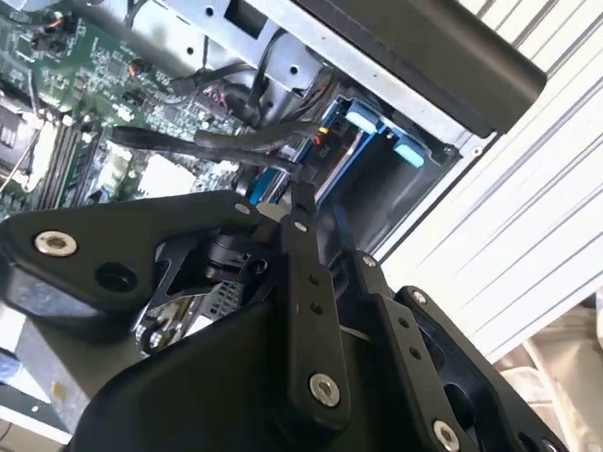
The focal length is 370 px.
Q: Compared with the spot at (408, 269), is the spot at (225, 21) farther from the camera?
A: no
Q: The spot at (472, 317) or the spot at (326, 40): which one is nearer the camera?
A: spot at (326, 40)
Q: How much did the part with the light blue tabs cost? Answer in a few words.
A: Can't tell from the photo.
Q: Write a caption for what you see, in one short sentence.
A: A black gripper reaches into an open computer chassis full of cables and electronics.
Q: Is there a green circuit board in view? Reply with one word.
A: Yes
